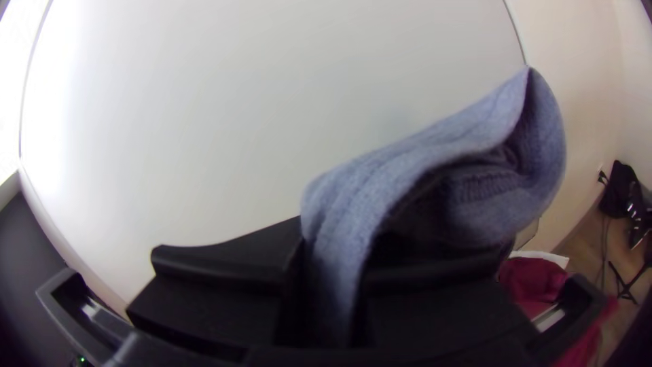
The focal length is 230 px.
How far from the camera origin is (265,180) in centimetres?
39.9

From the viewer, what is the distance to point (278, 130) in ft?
1.190

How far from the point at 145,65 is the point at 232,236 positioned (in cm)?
38.7

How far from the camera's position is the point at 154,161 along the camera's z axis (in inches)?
14.73

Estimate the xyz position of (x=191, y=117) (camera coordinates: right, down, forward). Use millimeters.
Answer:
(-229, -65, 344)

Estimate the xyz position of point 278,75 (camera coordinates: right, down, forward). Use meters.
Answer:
(-0.071, -0.118, 0.326)

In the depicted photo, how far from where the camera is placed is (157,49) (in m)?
0.288

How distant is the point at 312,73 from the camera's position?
0.328 m

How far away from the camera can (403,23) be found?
298mm

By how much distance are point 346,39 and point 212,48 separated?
7.97 inches

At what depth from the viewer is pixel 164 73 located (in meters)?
0.307

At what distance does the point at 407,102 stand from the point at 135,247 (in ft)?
2.648

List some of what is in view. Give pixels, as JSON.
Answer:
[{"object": "blue-grey cloth", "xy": [422, 164]}]

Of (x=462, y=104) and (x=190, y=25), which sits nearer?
(x=190, y=25)

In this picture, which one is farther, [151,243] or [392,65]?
[151,243]

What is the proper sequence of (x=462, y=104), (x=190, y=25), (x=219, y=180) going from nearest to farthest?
(x=190, y=25) < (x=462, y=104) < (x=219, y=180)

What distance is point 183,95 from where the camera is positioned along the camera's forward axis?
1.073ft

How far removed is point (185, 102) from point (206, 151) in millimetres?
94
